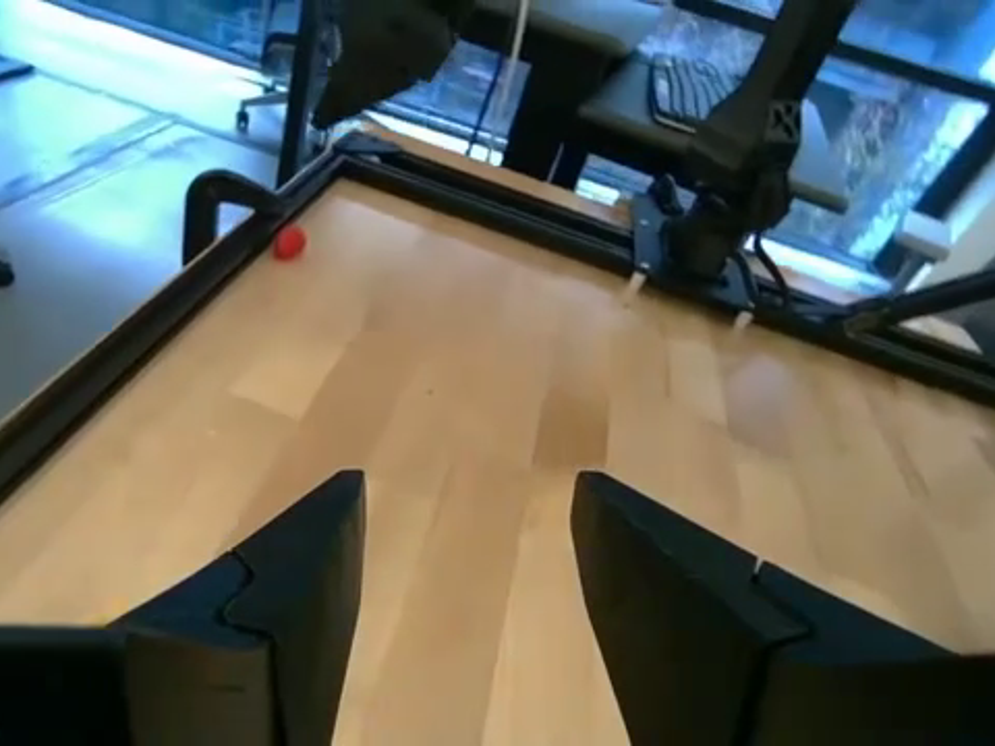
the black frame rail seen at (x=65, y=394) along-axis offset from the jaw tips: 235 millimetres
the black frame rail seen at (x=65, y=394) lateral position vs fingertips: left 190 millimetres
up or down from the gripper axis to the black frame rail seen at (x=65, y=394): down
